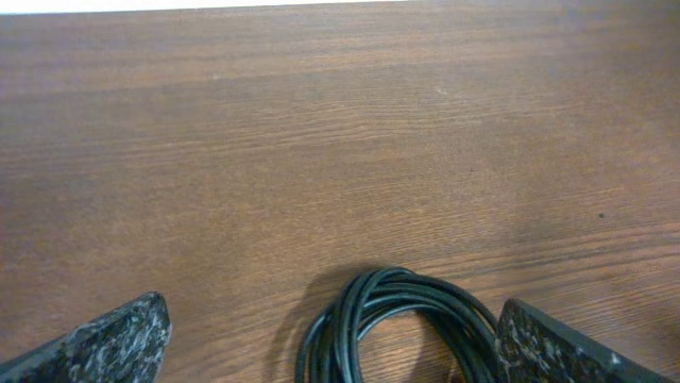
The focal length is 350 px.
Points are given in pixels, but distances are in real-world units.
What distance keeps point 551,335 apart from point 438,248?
0.627 ft

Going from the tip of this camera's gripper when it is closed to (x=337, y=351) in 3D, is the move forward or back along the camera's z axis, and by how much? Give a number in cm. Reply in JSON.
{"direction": "forward", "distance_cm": 10.2}

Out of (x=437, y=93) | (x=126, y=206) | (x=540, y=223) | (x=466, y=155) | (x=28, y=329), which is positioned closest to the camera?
(x=28, y=329)

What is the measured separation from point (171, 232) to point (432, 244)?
7.72 inches

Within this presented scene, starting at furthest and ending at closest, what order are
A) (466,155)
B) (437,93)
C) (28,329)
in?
(437,93), (466,155), (28,329)

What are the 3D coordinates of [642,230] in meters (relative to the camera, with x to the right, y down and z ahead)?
(0.257, 0.033, 0.291)

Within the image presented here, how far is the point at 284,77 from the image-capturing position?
14.51 inches

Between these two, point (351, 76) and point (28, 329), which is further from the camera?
point (351, 76)

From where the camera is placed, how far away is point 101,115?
31.3cm

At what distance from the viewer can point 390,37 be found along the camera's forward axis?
1.417ft

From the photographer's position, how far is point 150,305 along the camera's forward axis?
8.5 cm

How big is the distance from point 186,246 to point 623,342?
31.1 centimetres

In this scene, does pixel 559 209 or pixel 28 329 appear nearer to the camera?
pixel 28 329

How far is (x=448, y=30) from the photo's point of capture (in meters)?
0.457

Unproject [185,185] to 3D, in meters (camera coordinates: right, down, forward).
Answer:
(-0.126, -0.005, 0.278)

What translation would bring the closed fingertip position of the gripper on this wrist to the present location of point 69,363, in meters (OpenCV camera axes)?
(-0.047, -0.004, -0.035)

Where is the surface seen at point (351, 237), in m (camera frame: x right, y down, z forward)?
(0.008, 0.035, 0.264)

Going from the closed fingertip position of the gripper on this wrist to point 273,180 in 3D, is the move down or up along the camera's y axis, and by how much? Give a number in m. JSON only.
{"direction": "up", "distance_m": 0.044}

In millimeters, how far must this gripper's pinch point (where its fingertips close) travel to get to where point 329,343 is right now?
125

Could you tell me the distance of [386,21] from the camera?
45.3 centimetres

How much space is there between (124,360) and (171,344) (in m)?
0.155

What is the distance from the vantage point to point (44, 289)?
0.725 feet

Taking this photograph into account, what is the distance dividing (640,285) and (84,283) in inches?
15.73

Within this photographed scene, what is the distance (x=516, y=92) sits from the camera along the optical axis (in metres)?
0.390

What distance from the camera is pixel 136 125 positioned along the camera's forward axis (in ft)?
1.018

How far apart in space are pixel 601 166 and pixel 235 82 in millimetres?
375

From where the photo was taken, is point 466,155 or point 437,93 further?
point 437,93
